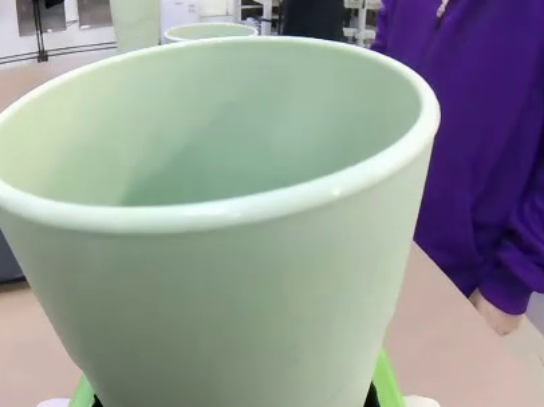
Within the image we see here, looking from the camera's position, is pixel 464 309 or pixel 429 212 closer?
pixel 464 309

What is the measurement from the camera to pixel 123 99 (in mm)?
108

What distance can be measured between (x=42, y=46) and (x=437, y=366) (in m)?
3.83

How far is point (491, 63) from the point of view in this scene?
0.51m

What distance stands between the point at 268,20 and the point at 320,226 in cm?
305.6

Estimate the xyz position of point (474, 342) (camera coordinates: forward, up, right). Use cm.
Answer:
(32.3, -9.9, 14.9)

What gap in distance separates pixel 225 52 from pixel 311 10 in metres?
2.30

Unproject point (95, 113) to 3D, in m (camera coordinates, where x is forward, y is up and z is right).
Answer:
(0.104, 0.021, -0.040)

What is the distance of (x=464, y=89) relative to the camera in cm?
54.0

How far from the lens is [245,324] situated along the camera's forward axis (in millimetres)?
62

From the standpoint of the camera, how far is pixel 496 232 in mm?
555

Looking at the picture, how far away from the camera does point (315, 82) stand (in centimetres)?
10.6

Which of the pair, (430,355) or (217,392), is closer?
(217,392)

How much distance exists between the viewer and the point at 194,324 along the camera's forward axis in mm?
60

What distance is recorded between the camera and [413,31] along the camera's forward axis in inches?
24.03

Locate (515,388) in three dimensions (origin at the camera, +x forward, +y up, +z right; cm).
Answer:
(28.5, -12.3, 16.7)

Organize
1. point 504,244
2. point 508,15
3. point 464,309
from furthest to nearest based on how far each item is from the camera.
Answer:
point 504,244
point 508,15
point 464,309

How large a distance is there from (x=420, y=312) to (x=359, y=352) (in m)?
0.29

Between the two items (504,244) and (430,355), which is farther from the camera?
(504,244)

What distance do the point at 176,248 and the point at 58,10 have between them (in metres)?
4.11

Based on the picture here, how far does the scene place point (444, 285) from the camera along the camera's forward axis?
0.38 meters

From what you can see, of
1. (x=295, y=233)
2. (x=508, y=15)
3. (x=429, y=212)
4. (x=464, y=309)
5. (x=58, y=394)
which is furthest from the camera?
(x=429, y=212)

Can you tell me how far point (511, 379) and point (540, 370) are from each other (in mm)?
1416
